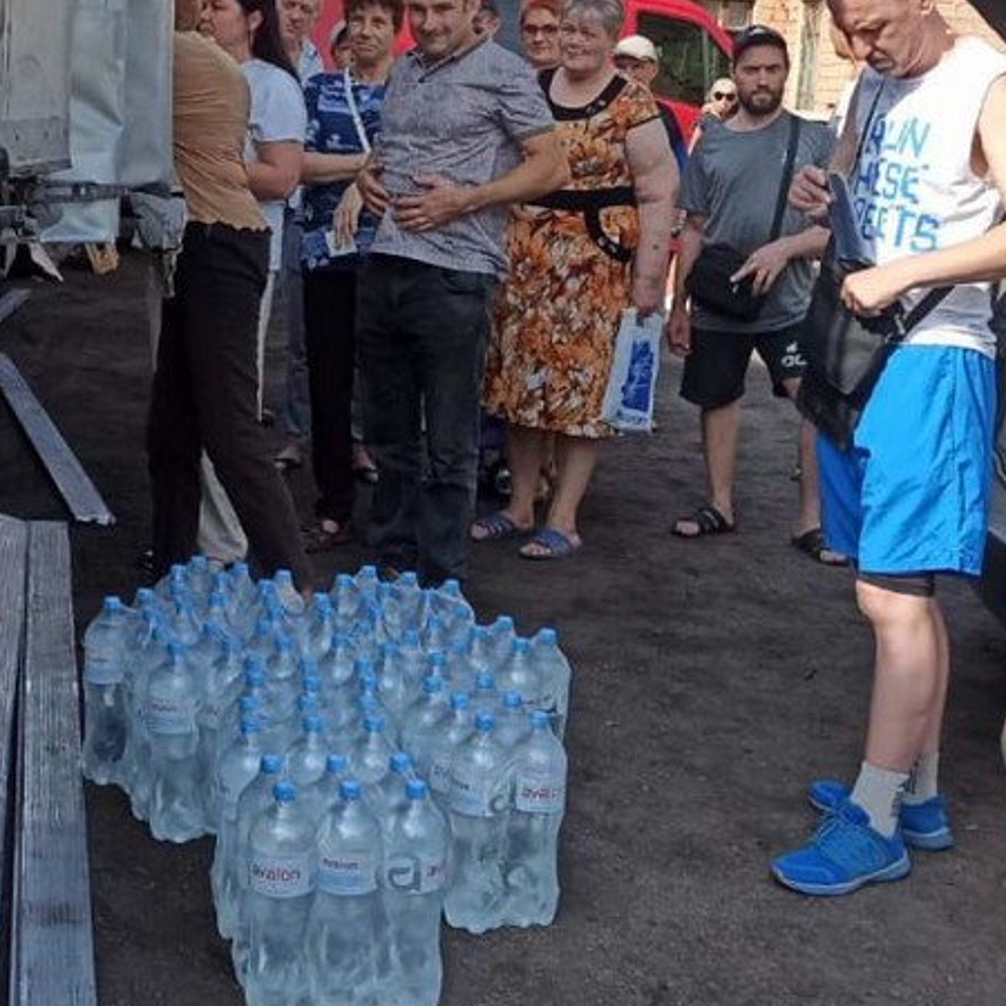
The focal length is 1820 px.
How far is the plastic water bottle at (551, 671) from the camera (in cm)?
451.6
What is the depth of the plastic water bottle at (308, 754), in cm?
359.4
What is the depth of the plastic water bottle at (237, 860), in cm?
357.2
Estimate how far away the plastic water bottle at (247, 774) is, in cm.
378.9
